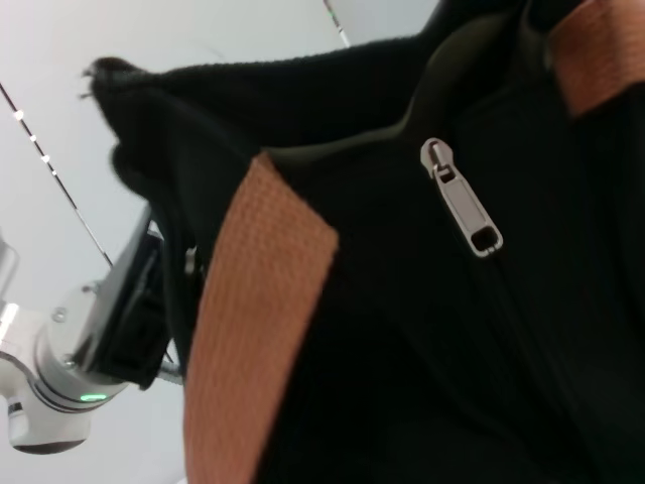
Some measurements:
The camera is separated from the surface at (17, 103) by 69 cm.
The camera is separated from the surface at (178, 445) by 77 cm.
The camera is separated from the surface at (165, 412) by 76 cm.
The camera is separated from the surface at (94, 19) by 72 cm.
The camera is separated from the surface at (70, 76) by 71 cm.
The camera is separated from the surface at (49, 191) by 70 cm.
